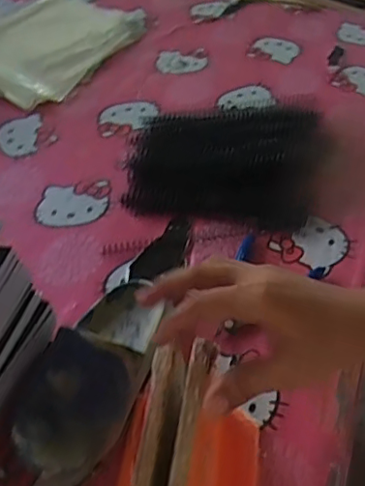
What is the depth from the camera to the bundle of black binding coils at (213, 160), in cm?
65.5
